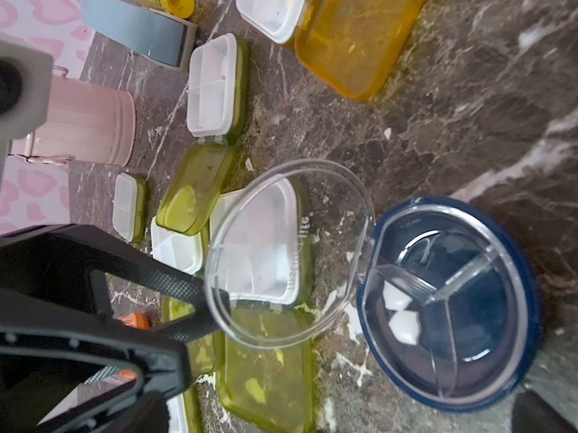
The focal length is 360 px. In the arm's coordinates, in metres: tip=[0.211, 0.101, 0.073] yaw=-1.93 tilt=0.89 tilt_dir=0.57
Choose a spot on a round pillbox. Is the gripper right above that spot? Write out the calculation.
Round pillbox: at (447, 306)
Spot straight below the gripper: (444, 353)
Error right in the image: about -0.001 m
Error up in the image: about 0.016 m
Image right, in the arm's axes = (cos(yaw), sin(yaw)) = (cos(-1.93), sin(-1.93)) = (-0.352, -0.936)
Image up, in the arm's axes = (-sin(yaw), cos(yaw)) = (0.936, -0.352)
Move = error right * image right + error up * image up = -0.001 * (-0.352, -0.936) + 0.016 * (0.936, -0.352) = (0.015, -0.005) m
New position = tip + move = (0.211, 0.101) + (0.015, -0.005) = (0.226, 0.096) m
Distance to move = sqrt(0.015^2 + (-0.005)^2) = 0.016 m
Lined up (within 0.02 m)? 0.016 < 0.02, so yes
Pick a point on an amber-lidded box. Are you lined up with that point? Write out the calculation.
Amber-lidded box: at (360, 6)
Spot straight below the gripper: (444, 353)
Error right in the image: about -0.052 m
Error up in the image: about 0.149 m
Image right, in the arm's axes = (cos(yaw), sin(yaw)) = (cos(-1.93), sin(-1.93)) = (-0.352, -0.936)
Image up, in the arm's axes = (-sin(yaw), cos(yaw)) = (0.936, -0.352)
Move = error right * image right + error up * image up = -0.052 * (-0.352, -0.936) + 0.149 * (0.936, -0.352) = (0.158, -0.004) m
New position = tip + move = (0.211, 0.101) + (0.158, -0.004) = (0.369, 0.097) m
Distance to move = sqrt(0.158^2 + (-0.004)^2) = 0.158 m
Lined up (within 0.02 m)? 0.158 >= 0.02, so no
